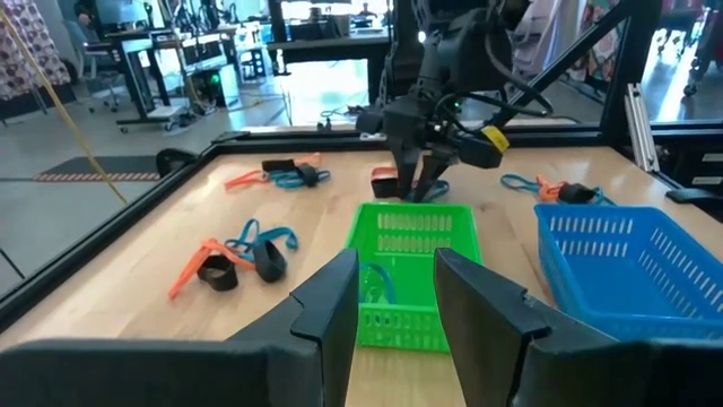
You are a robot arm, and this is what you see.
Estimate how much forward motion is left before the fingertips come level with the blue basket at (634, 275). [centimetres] The blue basket at (634, 275) is 20.4 centimetres ahead.
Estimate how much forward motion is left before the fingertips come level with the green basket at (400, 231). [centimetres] The green basket at (400, 231) is 25.7 centimetres ahead.
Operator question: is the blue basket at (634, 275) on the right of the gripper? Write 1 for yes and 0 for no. 1
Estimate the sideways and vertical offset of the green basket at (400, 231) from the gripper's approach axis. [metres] Move 0.027 metres to the right and 0.100 metres down.
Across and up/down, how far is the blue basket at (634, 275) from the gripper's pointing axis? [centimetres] Aligning the claw with the blue basket at (634, 275) in the end effector's frame takes 24.3 centimetres to the right and 12.1 centimetres down.
